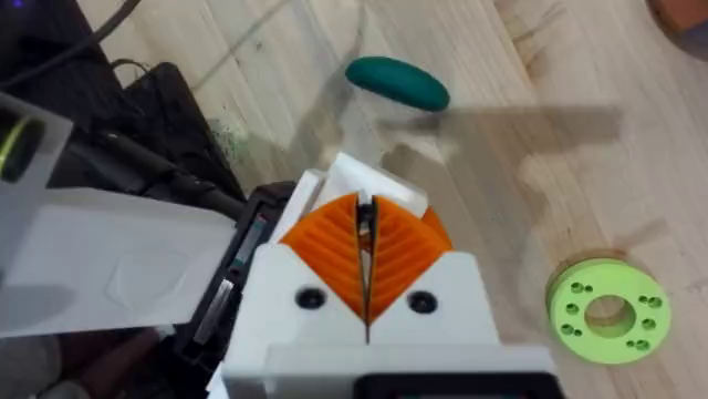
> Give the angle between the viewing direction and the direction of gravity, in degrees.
18
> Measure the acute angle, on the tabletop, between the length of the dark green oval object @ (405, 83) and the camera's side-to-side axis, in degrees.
20
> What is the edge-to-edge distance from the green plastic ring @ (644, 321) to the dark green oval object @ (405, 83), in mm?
168
